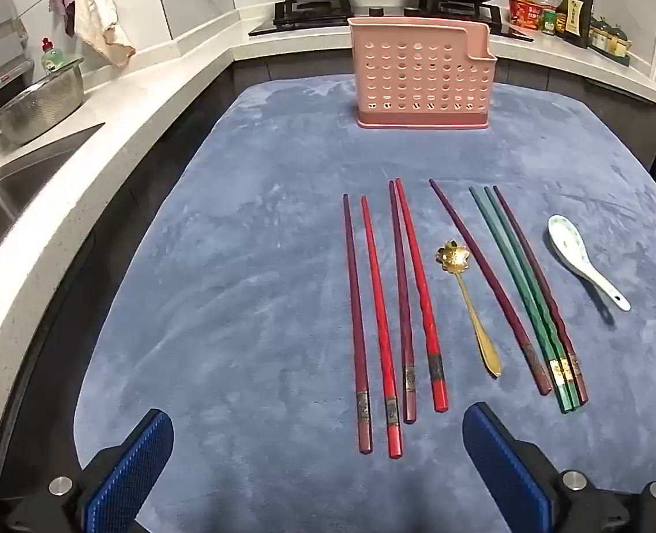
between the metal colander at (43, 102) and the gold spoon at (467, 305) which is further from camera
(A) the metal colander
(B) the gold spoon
A
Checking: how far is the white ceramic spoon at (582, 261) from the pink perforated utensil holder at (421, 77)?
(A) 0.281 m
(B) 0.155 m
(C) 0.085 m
A
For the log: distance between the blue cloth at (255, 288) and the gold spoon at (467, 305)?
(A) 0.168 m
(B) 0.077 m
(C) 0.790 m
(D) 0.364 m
A
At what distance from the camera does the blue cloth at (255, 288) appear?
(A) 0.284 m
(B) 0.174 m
A
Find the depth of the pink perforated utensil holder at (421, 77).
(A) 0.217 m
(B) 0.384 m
B
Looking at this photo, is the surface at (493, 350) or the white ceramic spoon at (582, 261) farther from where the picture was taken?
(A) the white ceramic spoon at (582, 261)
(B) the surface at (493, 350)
A
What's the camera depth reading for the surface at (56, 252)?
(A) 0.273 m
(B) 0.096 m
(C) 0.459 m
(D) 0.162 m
A
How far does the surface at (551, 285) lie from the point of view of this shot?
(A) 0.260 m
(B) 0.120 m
A
